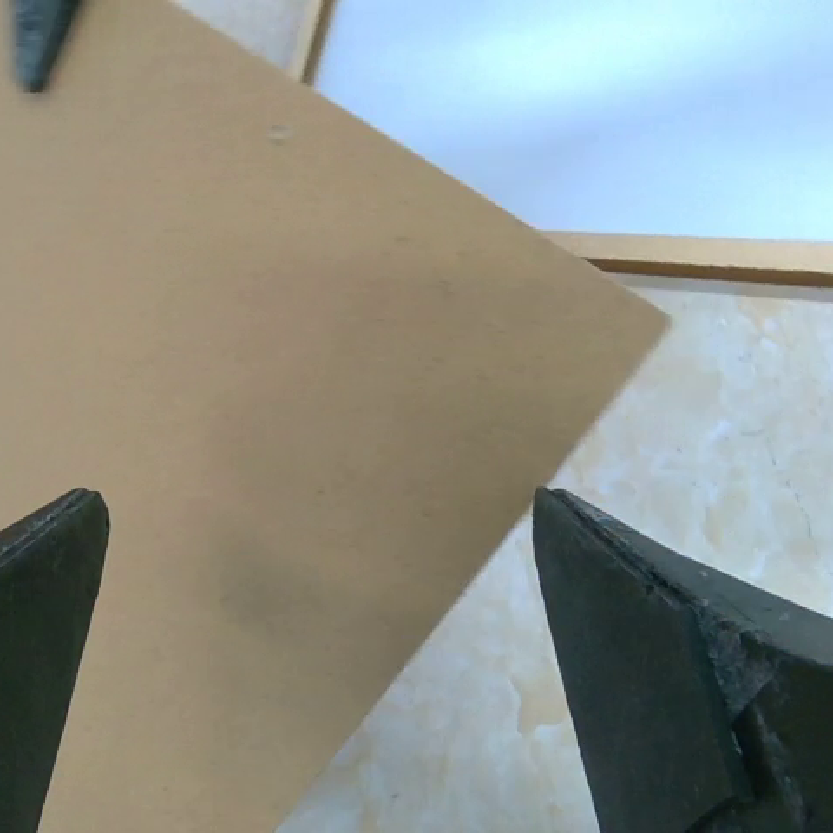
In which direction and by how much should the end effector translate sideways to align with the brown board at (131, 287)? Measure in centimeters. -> Should be 5.6 cm left.
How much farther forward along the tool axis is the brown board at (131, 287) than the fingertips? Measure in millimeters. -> Estimated 90 mm.
